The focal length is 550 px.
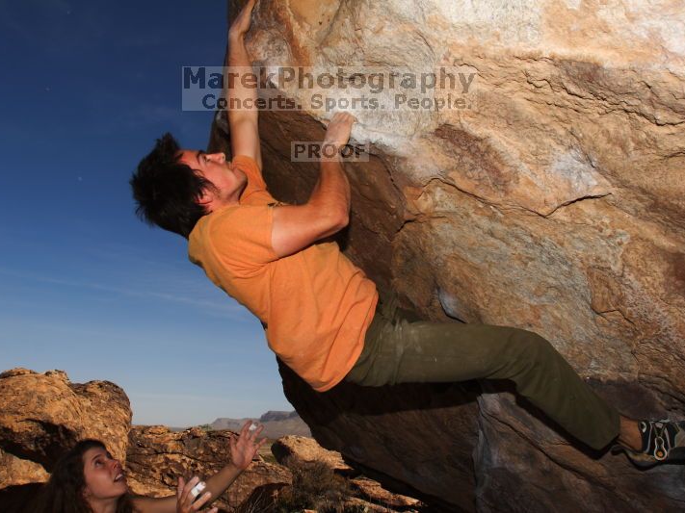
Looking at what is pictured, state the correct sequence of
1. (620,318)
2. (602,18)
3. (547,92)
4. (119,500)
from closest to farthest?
1. (602,18)
2. (547,92)
3. (620,318)
4. (119,500)

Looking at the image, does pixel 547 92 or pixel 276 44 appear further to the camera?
pixel 276 44

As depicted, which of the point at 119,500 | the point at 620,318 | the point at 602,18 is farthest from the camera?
the point at 119,500

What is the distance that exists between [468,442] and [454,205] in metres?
2.73

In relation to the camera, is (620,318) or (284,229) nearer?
(284,229)

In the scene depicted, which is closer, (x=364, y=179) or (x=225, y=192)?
(x=225, y=192)

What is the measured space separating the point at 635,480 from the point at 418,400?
1842 millimetres

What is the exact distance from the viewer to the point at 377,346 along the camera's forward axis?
113 inches

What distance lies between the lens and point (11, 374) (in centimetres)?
652

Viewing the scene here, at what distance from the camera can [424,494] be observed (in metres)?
6.65

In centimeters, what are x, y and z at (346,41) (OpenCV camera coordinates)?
(2, -107, 275)

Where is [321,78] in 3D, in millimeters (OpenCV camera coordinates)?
(-117, -975, 3006)

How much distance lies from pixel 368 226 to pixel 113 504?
2.66 meters

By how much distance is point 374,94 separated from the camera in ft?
9.62

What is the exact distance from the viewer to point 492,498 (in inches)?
180

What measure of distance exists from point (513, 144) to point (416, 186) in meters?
0.65

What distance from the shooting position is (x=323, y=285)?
2690mm

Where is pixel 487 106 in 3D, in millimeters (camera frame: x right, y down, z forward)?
(695, -720, 2650)

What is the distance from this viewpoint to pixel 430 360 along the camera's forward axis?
2.87 m

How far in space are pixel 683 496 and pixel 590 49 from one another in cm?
293

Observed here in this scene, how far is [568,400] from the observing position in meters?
2.85

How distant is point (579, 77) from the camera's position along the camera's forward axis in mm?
2307

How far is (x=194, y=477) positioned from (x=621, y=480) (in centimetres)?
281
